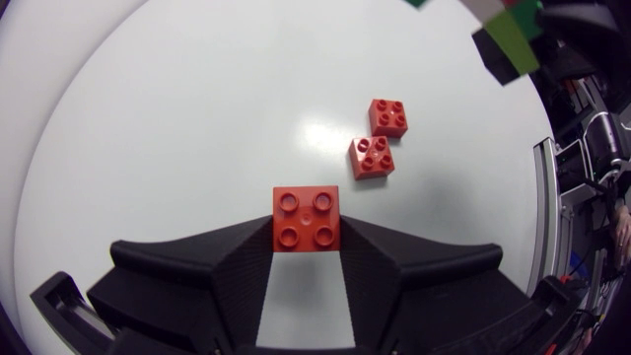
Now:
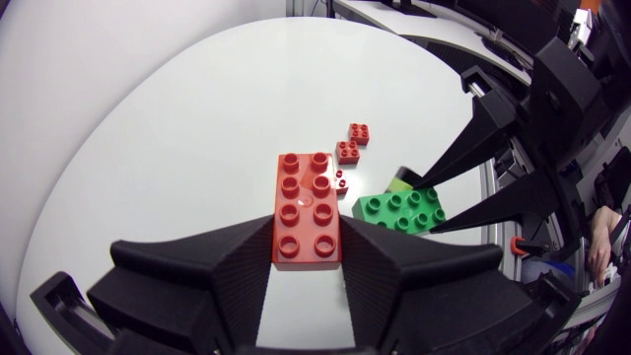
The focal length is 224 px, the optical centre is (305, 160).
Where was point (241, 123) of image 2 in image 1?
[186, 108]
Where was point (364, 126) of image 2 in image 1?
[398, 105]
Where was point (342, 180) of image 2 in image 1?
hidden
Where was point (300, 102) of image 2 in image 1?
[283, 59]
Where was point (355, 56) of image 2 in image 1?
out of view
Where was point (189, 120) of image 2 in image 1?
[121, 111]
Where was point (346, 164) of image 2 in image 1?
[369, 178]
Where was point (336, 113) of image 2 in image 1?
[346, 78]
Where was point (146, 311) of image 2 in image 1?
on the gripper
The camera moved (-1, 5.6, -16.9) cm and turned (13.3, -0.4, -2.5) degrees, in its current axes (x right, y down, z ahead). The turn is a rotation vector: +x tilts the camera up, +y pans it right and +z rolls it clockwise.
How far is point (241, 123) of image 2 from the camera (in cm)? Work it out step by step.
Match in image 1: (186, 108)
Lens distortion: too large to triangulate
Estimated depth ≈ 39.4 cm
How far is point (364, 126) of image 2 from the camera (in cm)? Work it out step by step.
Match in image 1: (398, 105)
Lens distortion: too large to triangulate
Estimated depth ≈ 37.4 cm
